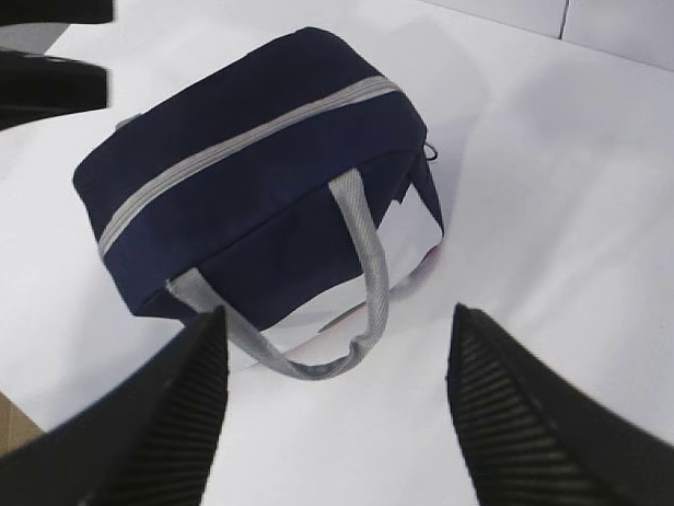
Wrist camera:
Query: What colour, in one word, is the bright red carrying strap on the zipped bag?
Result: Grey
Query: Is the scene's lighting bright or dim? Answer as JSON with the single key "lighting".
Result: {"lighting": "bright"}
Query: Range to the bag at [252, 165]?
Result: 321 mm
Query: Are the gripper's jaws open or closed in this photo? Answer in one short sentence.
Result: The gripper is open.
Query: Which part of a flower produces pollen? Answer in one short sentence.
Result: The anther, part of the stamen, produces pollen.
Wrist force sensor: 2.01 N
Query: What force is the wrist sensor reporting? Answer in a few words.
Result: 2.01 N
